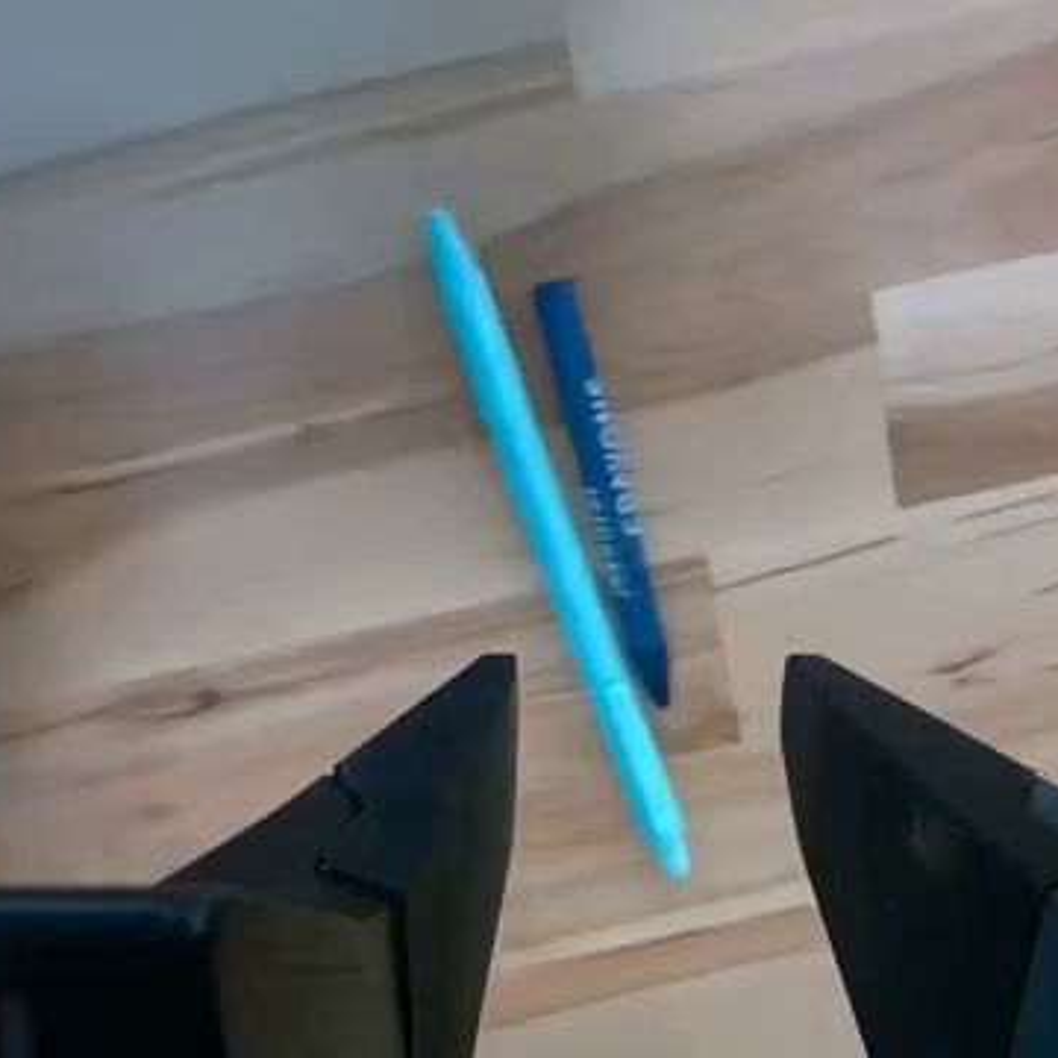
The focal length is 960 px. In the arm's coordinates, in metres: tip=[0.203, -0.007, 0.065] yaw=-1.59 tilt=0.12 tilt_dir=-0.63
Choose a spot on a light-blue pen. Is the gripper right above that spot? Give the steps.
Light-blue pen: at (548, 530)
Going straight down, the gripper lands at: (603, 530)
Error right in the picture ~ -0.011 m
Error up in the picture ~ 0.000 m
Picture right, in the arm's axes = (cos(yaw), sin(yaw)) = (cos(-1.59), sin(-1.59)) = (-0.019, -1.000)
Picture up, in the arm's axes = (-sin(yaw), cos(yaw)) = (1.000, -0.019)
Move = error right * picture right + error up * picture up = -0.011 * (-0.019, -1.000) + 0.000 * (1.000, -0.019) = (0.000, 0.011) m
New position = tip + move = (0.203, -0.007) + (0.000, 0.011) = (0.203, 0.004) m
Length of the move = sqrt(0.000**2 + 0.011**2) = 0.011 m
Lined up (within 0.02 m)? 0.011 < 0.02, so yes
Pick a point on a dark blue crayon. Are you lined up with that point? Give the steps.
Dark blue crayon: at (603, 483)
Going straight down, the gripper lands at: (603, 530)
Error right in the picture ~ 0.000 m
Error up in the picture ~ 0.009 m
Picture right, in the arm's axes = (cos(yaw), sin(yaw)) = (cos(-1.59), sin(-1.59)) = (-0.019, -1.000)
Picture up, in the arm's axes = (-sin(yaw), cos(yaw)) = (1.000, -0.019)
Move = error right * picture right + error up * picture up = 0.000 * (-0.019, -1.000) + 0.009 * (1.000, -0.019) = (0.009, 0.000) m
New position = tip + move = (0.203, -0.007) + (0.009, 0.000) = (0.212, -0.007) m
Length of the move = sqrt(0.009**2 + 0.000**2) = 0.009 m
Lined up (within 0.02 m)? 0.009 < 0.02, so yes
